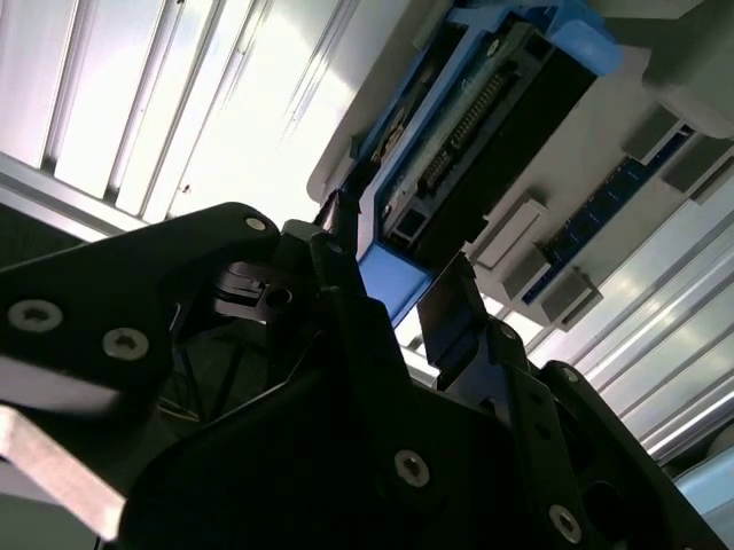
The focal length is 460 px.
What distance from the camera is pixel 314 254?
0.113 m

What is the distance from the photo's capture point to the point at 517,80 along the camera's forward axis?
0.370 feet

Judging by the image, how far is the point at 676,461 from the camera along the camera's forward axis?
415 millimetres

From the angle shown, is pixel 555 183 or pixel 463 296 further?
pixel 555 183

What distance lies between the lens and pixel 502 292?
318 millimetres

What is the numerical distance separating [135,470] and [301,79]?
0.788 feet

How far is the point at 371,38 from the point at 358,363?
219 millimetres

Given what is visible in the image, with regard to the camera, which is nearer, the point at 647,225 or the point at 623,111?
the point at 623,111

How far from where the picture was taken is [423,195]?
129 millimetres

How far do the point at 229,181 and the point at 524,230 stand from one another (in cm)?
19.1

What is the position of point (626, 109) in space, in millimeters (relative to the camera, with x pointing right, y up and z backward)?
(149, 92, -256)

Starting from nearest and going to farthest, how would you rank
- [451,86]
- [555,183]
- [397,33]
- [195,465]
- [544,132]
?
1. [195,465]
2. [544,132]
3. [451,86]
4. [397,33]
5. [555,183]

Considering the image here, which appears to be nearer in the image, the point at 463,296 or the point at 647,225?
the point at 463,296

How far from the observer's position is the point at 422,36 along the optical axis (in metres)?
0.233

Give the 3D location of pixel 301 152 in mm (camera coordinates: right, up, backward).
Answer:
(-40, 73, -280)

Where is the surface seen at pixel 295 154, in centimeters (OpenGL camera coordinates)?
(-4.3, 7.3, -28.1)

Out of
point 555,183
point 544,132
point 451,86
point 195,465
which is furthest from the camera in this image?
point 555,183

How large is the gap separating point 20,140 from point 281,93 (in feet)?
0.550

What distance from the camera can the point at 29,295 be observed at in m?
0.067

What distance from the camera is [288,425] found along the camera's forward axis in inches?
2.88

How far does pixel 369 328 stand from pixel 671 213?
0.951 feet

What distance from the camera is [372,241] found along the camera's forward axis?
134mm

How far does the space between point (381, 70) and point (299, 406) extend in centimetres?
22.1
